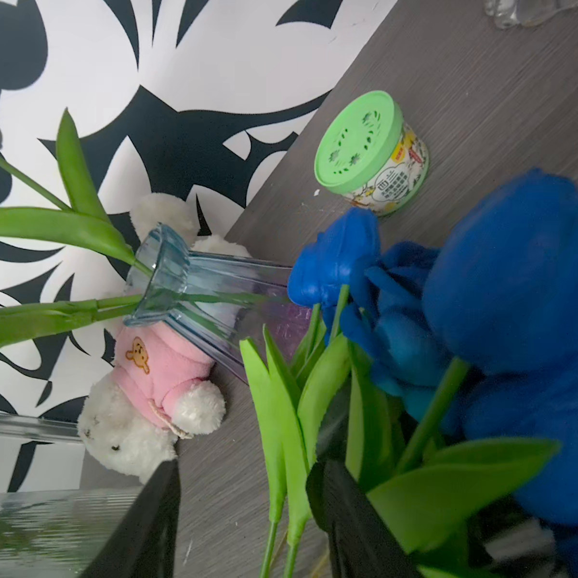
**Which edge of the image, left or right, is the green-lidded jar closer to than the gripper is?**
right

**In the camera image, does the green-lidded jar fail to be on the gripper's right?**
no

